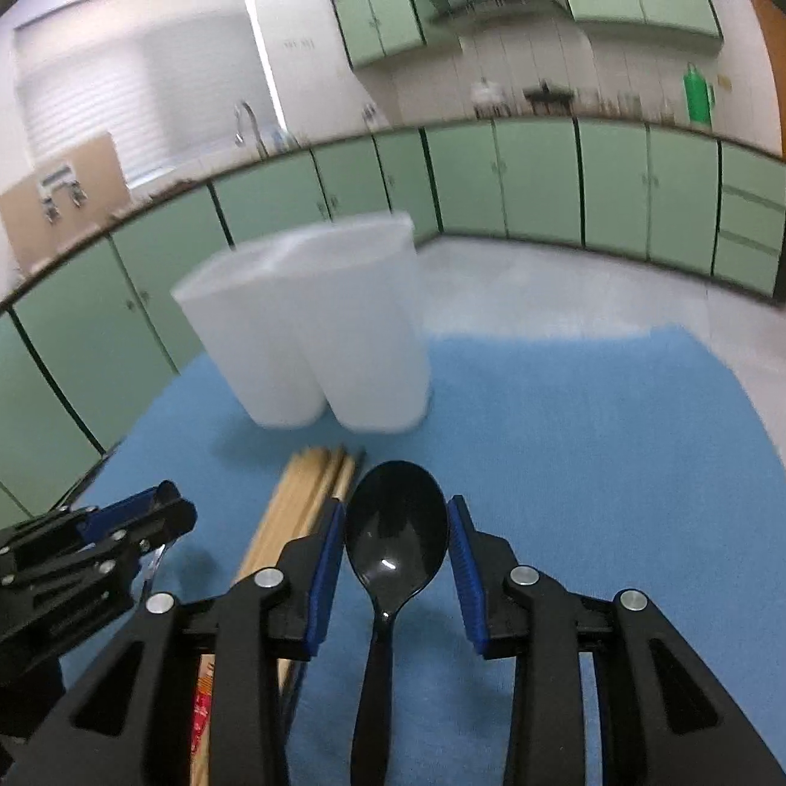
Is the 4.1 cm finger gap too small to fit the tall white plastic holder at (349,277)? Yep
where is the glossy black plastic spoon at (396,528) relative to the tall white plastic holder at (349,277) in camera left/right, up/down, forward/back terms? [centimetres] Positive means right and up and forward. 2.1, -9.7, -5.4
